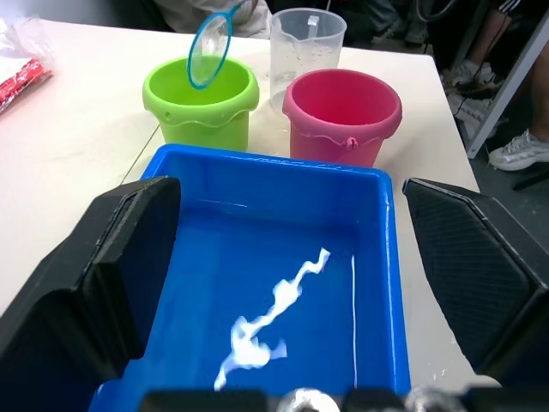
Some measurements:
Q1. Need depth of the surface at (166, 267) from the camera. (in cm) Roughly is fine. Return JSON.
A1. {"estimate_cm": 9}

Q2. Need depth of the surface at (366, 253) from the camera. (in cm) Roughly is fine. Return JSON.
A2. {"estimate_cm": 26}

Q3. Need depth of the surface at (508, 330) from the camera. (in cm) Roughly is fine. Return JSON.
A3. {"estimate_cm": 6}

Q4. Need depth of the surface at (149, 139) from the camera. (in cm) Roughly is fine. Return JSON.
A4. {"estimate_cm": 42}

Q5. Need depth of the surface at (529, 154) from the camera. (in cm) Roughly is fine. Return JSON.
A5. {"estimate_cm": 119}

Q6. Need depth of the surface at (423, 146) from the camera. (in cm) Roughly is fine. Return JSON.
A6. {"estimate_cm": 42}

